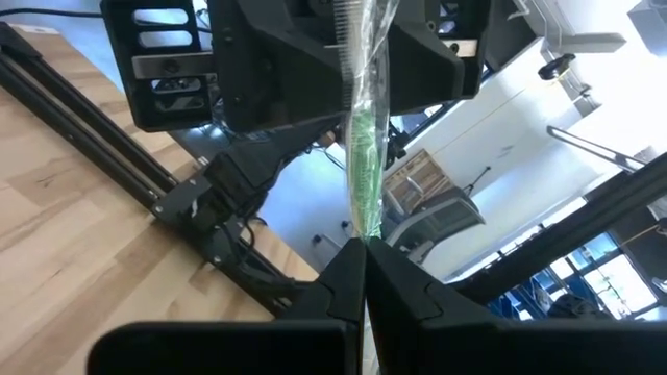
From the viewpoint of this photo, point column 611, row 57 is 338 cm away.
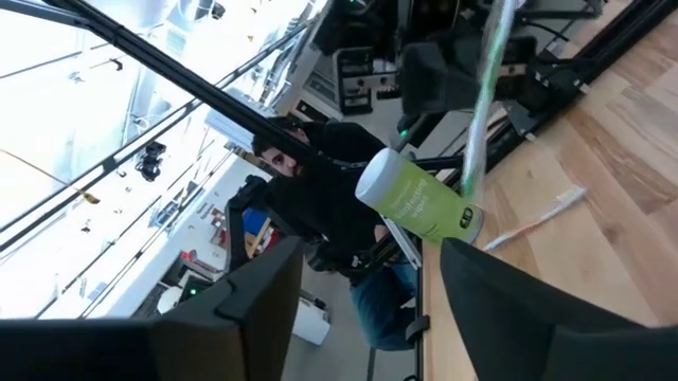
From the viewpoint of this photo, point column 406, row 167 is 59 cm away.
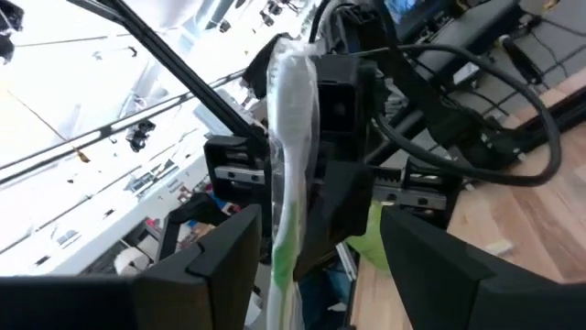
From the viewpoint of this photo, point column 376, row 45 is 52 cm away.
